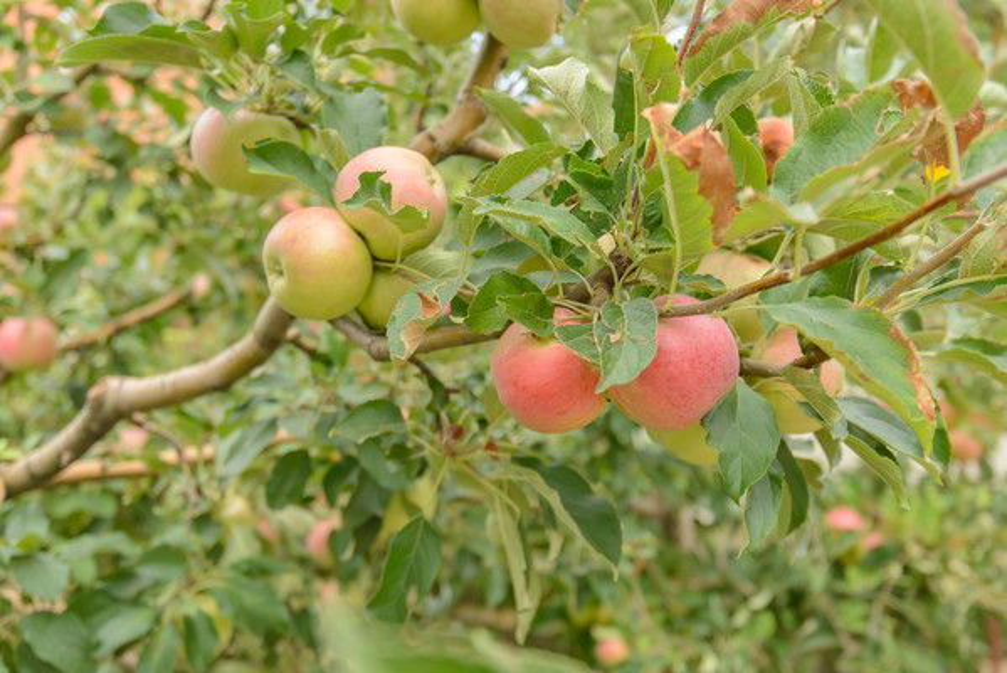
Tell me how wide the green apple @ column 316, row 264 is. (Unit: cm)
7 centimeters.

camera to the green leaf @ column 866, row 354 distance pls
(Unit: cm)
52 centimeters.

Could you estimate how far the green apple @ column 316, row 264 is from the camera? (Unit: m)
0.66 meters.

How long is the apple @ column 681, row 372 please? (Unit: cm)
7 centimeters.

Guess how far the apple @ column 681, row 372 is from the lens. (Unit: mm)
581 millimeters.

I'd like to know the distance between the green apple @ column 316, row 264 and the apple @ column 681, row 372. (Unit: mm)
235 millimeters.

